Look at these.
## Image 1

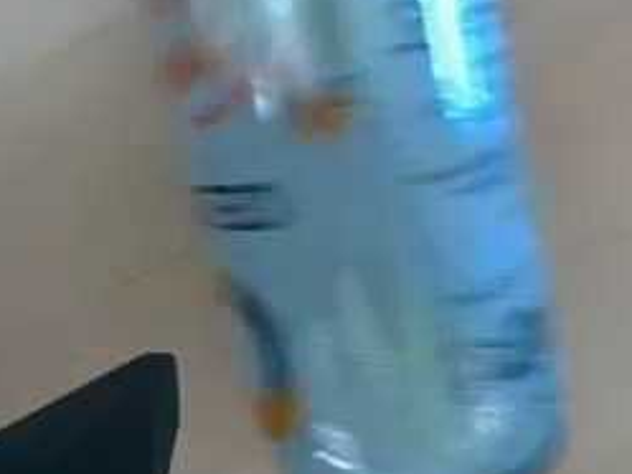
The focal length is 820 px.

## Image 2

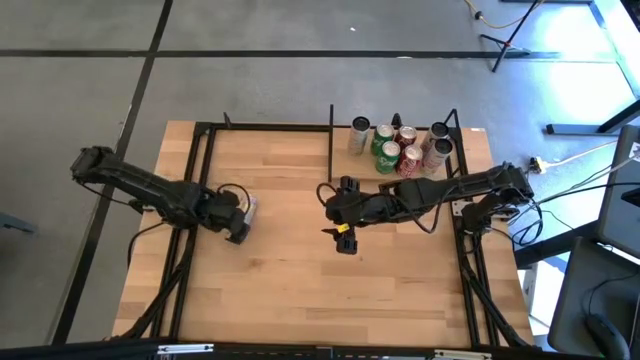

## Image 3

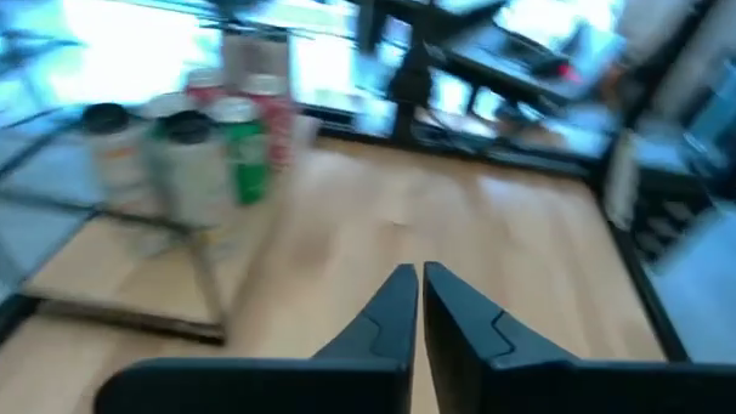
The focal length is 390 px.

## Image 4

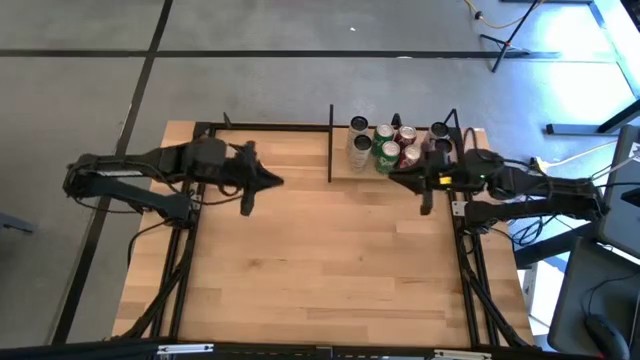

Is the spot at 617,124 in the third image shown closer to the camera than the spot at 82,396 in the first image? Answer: no
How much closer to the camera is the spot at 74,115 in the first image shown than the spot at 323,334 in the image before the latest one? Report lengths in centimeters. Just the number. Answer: 26.4
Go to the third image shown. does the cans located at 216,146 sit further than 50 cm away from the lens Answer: no
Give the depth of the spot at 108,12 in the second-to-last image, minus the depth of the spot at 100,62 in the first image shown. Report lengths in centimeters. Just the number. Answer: 305.1
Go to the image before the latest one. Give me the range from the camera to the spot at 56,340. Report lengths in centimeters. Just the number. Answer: 39.3
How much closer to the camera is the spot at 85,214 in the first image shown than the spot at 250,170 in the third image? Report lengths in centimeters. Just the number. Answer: 29.0
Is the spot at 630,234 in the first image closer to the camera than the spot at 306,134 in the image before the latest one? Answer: yes
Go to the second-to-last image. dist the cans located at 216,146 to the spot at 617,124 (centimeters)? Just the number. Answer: 61.7
